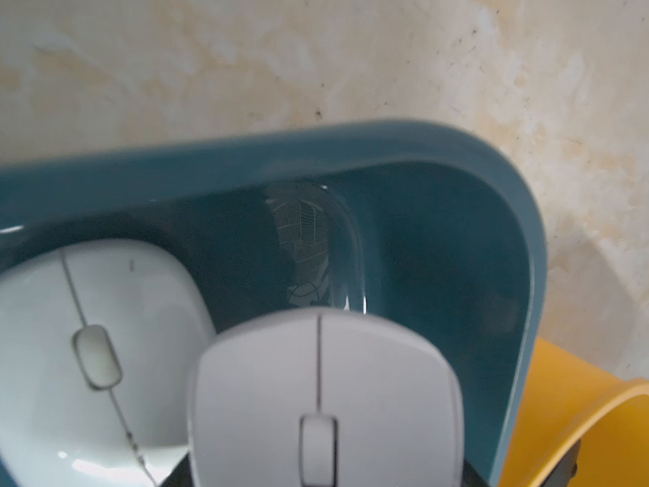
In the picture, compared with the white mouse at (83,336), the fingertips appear lower.
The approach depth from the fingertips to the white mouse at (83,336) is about 6 millimetres.
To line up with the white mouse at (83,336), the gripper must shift left.
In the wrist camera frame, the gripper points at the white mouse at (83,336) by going up.
